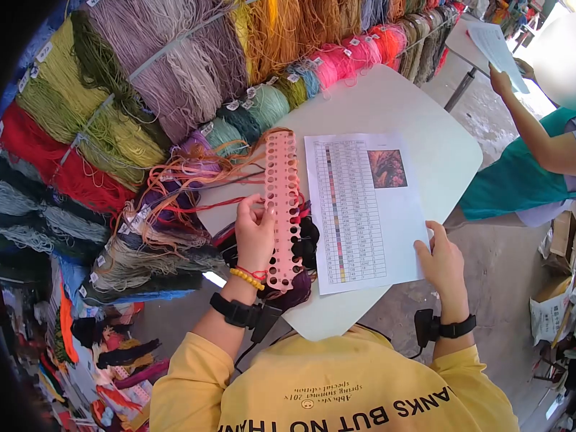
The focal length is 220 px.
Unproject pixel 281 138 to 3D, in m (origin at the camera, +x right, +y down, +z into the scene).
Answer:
(-0.016, -0.155, 0.423)

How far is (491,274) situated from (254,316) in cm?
198.4

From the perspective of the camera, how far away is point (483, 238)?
50.23 inches

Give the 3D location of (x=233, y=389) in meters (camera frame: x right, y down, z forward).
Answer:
(-0.072, 0.202, 0.197)

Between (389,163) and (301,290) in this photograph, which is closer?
(301,290)

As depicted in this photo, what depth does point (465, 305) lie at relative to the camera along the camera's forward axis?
0.811 ft

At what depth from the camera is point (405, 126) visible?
40.0 cm

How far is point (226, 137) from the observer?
37.4 centimetres

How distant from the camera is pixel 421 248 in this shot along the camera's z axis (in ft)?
1.086

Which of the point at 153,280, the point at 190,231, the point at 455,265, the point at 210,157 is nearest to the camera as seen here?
the point at 455,265

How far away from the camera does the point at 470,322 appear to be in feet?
0.777

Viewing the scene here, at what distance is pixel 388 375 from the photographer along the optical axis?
18.1 centimetres

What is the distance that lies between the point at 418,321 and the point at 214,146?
46.4 cm

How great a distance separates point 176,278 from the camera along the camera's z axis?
2.257 feet

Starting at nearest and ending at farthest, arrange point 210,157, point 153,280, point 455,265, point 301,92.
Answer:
point 455,265 < point 210,157 < point 301,92 < point 153,280

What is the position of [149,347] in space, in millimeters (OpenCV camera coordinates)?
(-796, 704, 888)

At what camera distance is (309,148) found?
1.351 ft

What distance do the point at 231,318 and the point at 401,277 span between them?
0.948 feet

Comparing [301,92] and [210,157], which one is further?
[301,92]

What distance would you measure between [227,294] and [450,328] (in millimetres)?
350

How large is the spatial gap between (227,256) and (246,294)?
0.383 ft

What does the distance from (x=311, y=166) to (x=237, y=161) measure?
0.143 meters

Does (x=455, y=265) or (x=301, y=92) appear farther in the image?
(x=301, y=92)
